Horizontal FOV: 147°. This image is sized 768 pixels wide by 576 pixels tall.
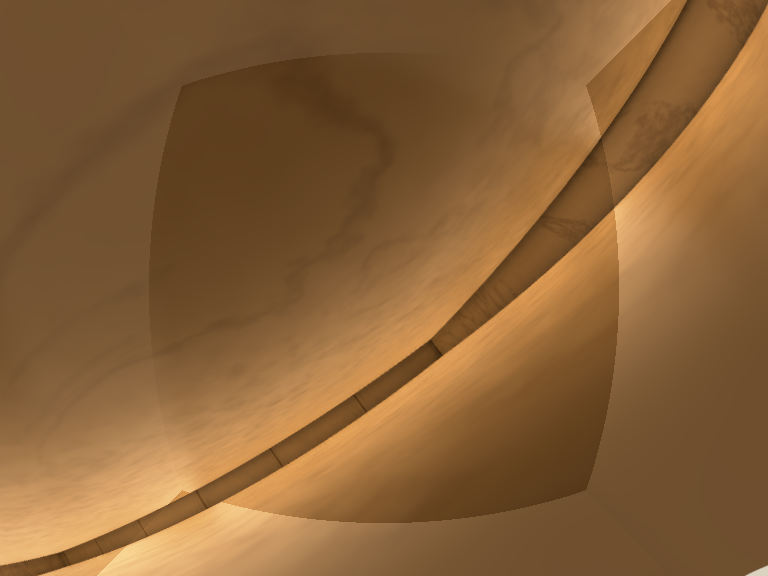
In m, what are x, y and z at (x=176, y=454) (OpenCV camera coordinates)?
(-0.256, 0.205, 0.266)

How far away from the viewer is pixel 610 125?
1.017ft

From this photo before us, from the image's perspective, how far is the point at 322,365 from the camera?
1.144 feet

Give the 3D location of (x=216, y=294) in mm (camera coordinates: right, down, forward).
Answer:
(-71, 3, 113)

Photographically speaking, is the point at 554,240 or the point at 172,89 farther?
the point at 554,240

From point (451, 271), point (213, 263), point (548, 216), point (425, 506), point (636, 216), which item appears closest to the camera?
point (425, 506)

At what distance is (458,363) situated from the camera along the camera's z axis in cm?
26.1

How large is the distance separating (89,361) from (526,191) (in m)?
0.386

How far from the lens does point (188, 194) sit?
0.225 ft

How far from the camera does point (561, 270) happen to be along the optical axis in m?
0.273

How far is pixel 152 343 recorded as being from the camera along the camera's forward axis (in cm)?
10.4

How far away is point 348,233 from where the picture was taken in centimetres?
14.5

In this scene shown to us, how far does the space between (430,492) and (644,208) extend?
0.168 metres

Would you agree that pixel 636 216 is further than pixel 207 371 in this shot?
No

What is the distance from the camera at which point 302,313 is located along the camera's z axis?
0.615 ft

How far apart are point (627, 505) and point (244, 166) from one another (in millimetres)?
99

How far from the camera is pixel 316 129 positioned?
0.081 metres

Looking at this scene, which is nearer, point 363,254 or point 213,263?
point 213,263

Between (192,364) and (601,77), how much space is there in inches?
14.58

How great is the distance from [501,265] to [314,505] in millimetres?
695

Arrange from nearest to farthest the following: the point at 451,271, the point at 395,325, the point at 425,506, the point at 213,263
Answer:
the point at 425,506 → the point at 213,263 → the point at 451,271 → the point at 395,325

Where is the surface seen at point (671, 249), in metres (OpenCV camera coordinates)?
(0.063, -0.008, 0.043)

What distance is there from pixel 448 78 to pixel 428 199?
0.268 feet
